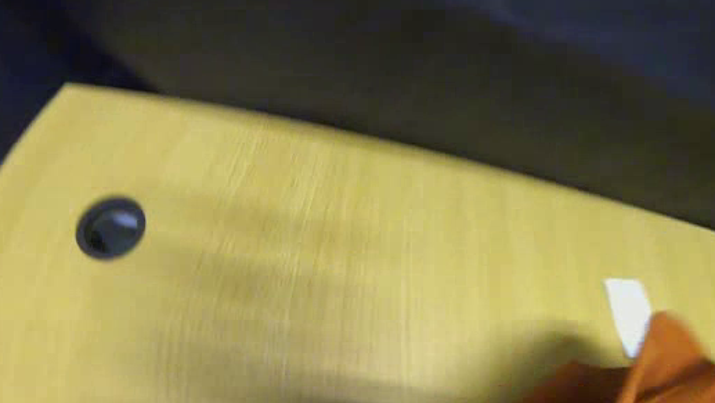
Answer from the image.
is the camera less than 80 centimetres away from the point at column 595, row 279
yes
Now find how far the white tag @ column 625, row 315 is from the yellow wooden table @ column 249, row 298. Measure in cm.
approx. 32 centimetres
Camera-to-yellow wooden table @ column 249, row 298 range in cm?
approx. 30 centimetres
Give me the depth of the white tag @ column 625, row 315. Measure in cm.
approx. 33 centimetres
need distance the point at column 704, row 51 to the point at column 582, row 195
Measure in cm.
approx. 22 centimetres
Which is the more distant of the point at column 704, row 51 and the point at column 582, row 195?
the point at column 582, row 195
Range to the point at column 703, row 112 in cm?
approx. 26 centimetres
how far away is the point at column 592, row 18 from the camera in this shot
Measure in cm.
approx. 23 centimetres
